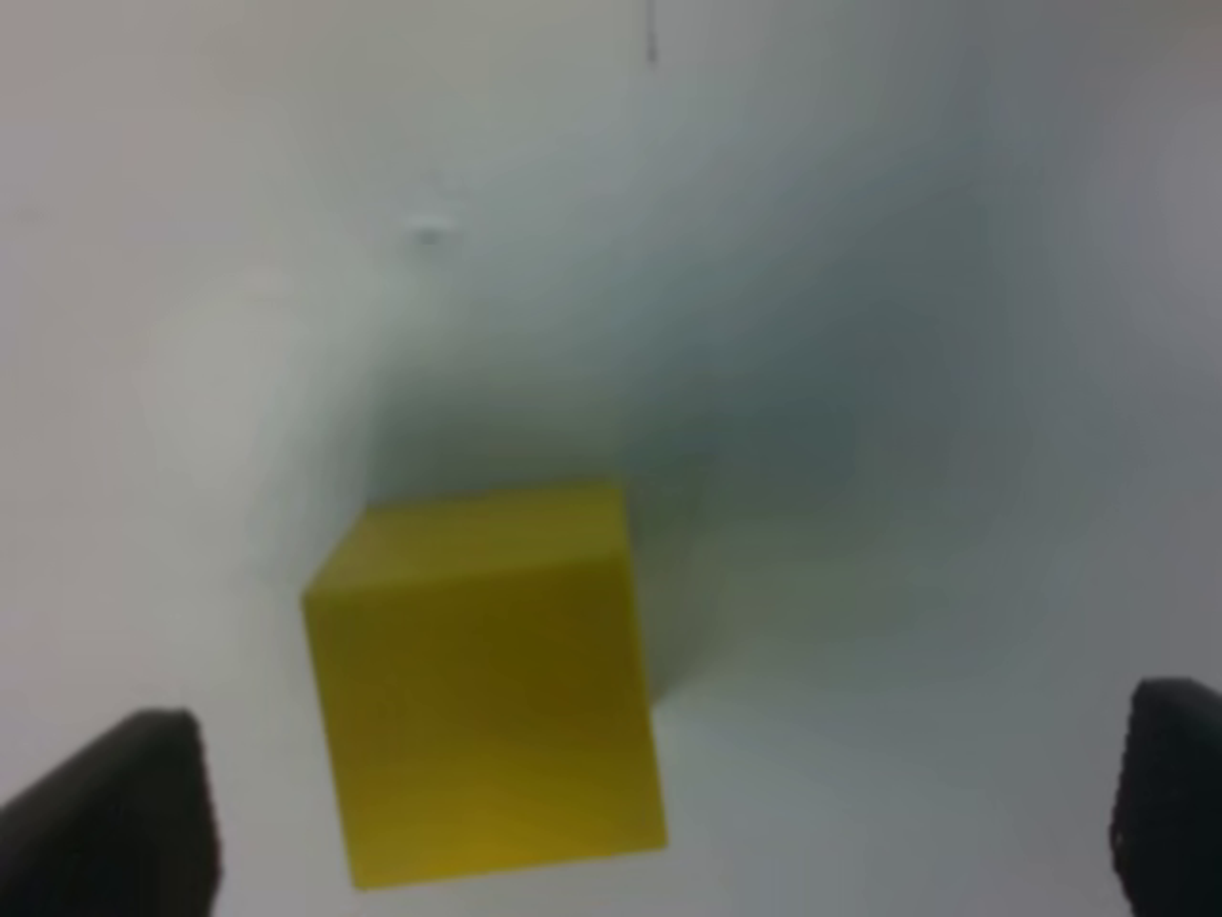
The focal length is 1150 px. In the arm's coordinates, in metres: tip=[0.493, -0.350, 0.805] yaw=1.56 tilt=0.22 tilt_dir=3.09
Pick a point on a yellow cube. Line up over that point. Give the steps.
Yellow cube: pixel (485, 679)
Where the gripper would land: (642, 682)
Offset right in the image ≈ -0.020 m
Offset up in the image ≈ 0.001 m
Image right, in the arm's axes = (cos(yaw), sin(yaw)) = (cos(1.56), sin(1.56)) = (0.011, 1.000)
Image up, in the arm's axes = (-sin(yaw), cos(yaw)) = (-1.000, 0.011)
Move = offset right · image right + offset up · image up = -0.020 · (0.011, 1.000) + 0.001 · (-1.000, 0.011) = (-0.001, -0.020) m
New position = tip + move = (0.493, -0.350) + (-0.001, -0.020) = (0.492, -0.370) m
Distance to move = √((-0.001)² + (-0.020)²) = 0.02002 m
Lined up before the move (within 0.02 m)? 0.02002 ≥ 0.02, so no
